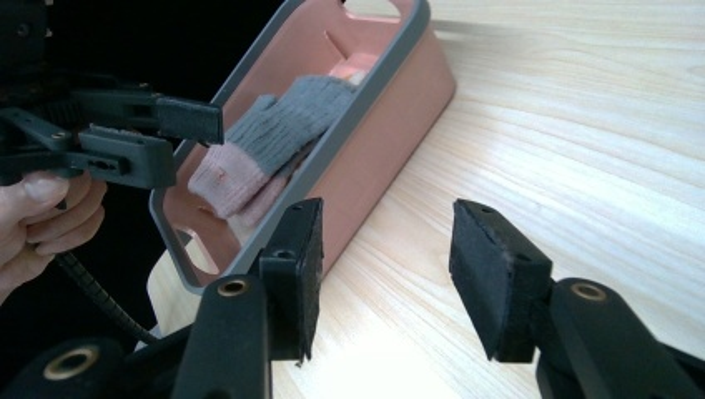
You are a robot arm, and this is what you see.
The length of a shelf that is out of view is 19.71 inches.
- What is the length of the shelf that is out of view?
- The shelf is 19.71 inches long.
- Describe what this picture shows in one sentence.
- Black gripper jaws are over a pale wood-grain surface, next to a pink bin with a grey rim that holds grey and pink knitted items, while a hand and another black gripper are visible at the left.
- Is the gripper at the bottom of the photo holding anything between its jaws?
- No, its jaws are open with nothing between them.
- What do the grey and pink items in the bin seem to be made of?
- Knitted fabric
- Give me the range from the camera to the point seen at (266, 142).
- 30.4 cm.
